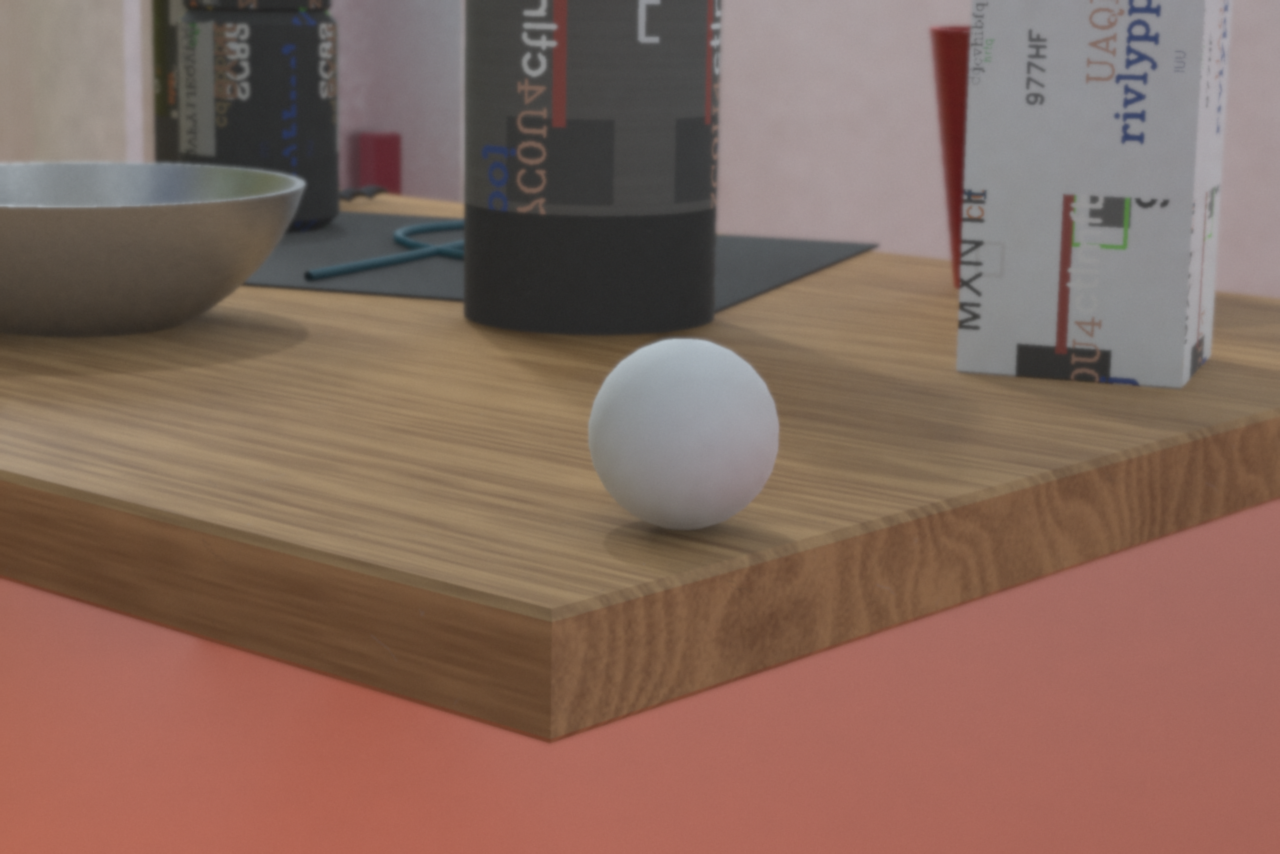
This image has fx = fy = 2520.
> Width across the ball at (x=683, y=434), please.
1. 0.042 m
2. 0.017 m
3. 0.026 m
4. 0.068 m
1
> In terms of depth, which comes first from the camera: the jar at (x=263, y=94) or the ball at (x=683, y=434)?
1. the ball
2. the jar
1
